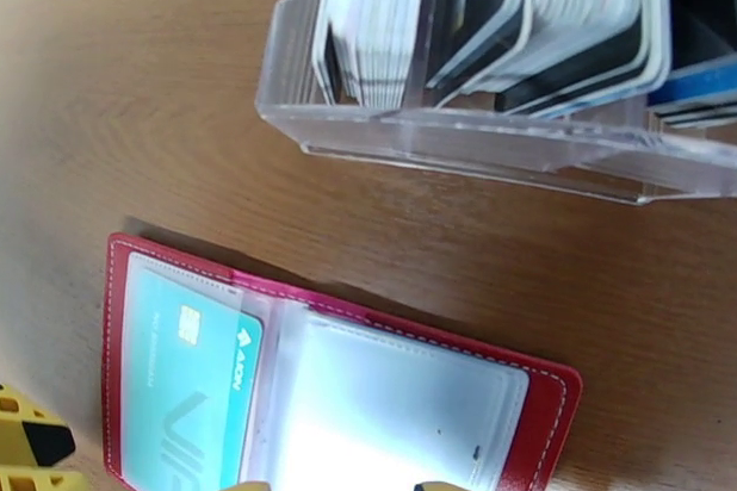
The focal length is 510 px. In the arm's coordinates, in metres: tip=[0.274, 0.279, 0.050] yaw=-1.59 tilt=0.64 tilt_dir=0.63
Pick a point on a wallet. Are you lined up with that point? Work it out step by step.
Wallet: at (241, 375)
Where the gripper would land if lowered straight down: (428, 428)
Offset right in the picture ~ -0.057 m
Offset up in the picture ~ 0.009 m
Picture right, in the arm's axes = (cos(yaw), sin(yaw)) = (cos(-1.59), sin(-1.59)) = (-0.019, -1.000)
Picture up, in the arm's axes = (-sin(yaw), cos(yaw)) = (1.000, -0.019)
Move = offset right * picture right + offset up * picture up = -0.057 * (-0.019, -1.000) + 0.009 * (1.000, -0.019) = (0.010, 0.057) m
Target = tip + move = (0.274, 0.279) + (0.010, 0.057) = (0.284, 0.336) m
Length of the move = sqrt(0.010**2 + 0.057**2) = 0.058 m
Lined up (within 0.02 m)? 0.058 >= 0.02, so no
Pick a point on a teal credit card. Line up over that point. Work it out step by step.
Teal credit card: at (191, 348)
Where the gripper would land if lowered straight down: (428, 428)
Offset right in the picture ~ -0.076 m
Offset up in the picture ~ 0.016 m
Picture right, in the arm's axes = (cos(yaw), sin(yaw)) = (cos(-1.59), sin(-1.59)) = (-0.019, -1.000)
Picture up, in the arm's axes = (-sin(yaw), cos(yaw)) = (1.000, -0.019)
Move = offset right * picture right + offset up * picture up = -0.076 * (-0.019, -1.000) + 0.016 * (1.000, -0.019) = (0.017, 0.076) m
Target = tip + move = (0.274, 0.279) + (0.017, 0.076) = (0.291, 0.355) m
Length of the move = sqrt(0.017**2 + 0.076**2) = 0.078 m
Already lined up (within 0.02 m)? 0.078 >= 0.02, so no
